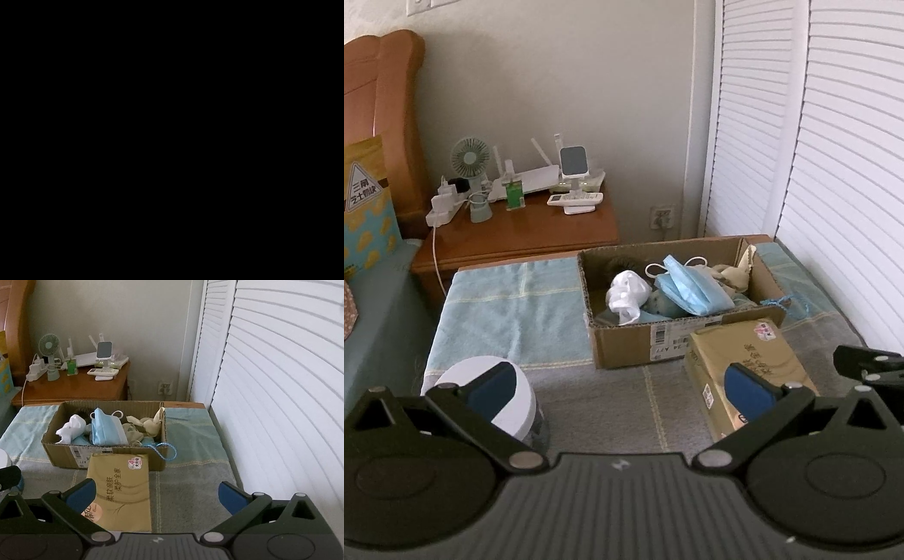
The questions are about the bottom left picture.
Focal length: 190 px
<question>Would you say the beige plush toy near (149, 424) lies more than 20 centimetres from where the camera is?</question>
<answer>yes</answer>
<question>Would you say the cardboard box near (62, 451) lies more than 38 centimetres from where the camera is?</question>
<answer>no</answer>
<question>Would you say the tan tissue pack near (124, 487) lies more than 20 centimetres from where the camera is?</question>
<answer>yes</answer>
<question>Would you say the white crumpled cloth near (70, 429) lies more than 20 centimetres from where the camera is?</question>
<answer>yes</answer>
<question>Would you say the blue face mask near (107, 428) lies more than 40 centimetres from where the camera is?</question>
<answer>no</answer>
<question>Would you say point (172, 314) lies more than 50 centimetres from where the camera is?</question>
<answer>yes</answer>
